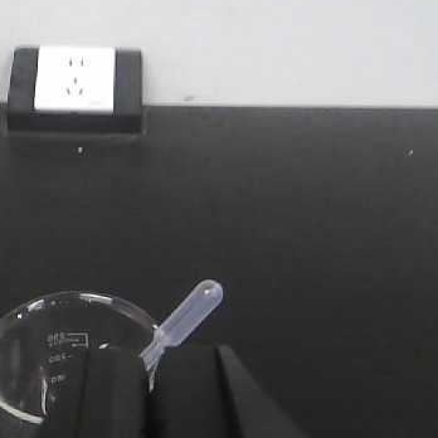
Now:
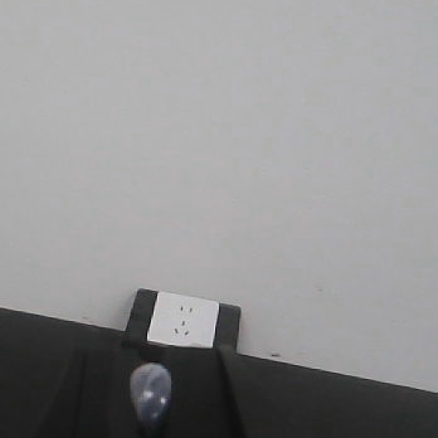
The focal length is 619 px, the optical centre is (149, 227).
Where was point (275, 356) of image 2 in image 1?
[188, 100]
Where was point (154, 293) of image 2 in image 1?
[34, 51]
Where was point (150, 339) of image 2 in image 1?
[38, 106]
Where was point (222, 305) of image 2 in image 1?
[118, 51]
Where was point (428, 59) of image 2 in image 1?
out of view
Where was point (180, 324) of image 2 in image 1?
[72, 81]
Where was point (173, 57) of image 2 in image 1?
out of view
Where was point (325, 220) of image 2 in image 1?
out of view
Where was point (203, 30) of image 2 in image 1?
out of view
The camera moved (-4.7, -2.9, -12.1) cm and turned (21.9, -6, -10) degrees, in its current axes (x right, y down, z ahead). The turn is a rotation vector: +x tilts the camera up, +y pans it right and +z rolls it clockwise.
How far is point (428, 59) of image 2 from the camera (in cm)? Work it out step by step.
Match in image 1: out of view, so can't triangulate
Depth by eye ≈ 77.4 cm
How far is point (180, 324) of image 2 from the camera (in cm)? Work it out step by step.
Match in image 1: (72, 81)
Lens distortion: small
With the camera's turn undone = (72, 81) rotated by (-21.9, 6, 10) degrees = (144, 315)
Shift in x = 144 − 180 = -36 px
Pixels from centre = 144 − 149 = -5 px
Depth = (focal length × move right − pixels from centre × move ahead) ÷ shift = (619 × (-4.7) − (-5) × (-12.1)) ÷ (-36) = (-2909.3 − 60.5) ÷ (-36) = -2969.8 ÷ (-36) = 82.5 cm
